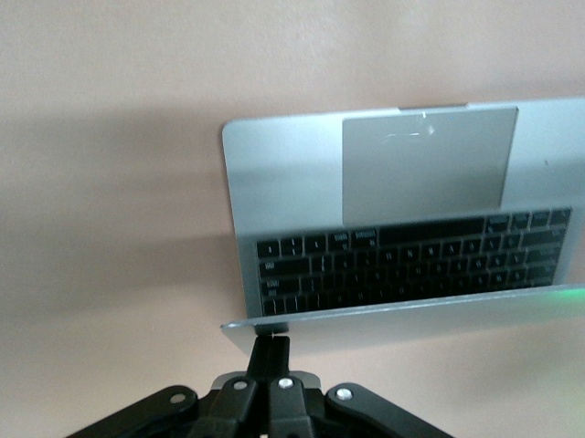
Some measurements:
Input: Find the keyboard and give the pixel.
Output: <411, 265>
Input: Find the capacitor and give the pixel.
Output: Not in the image
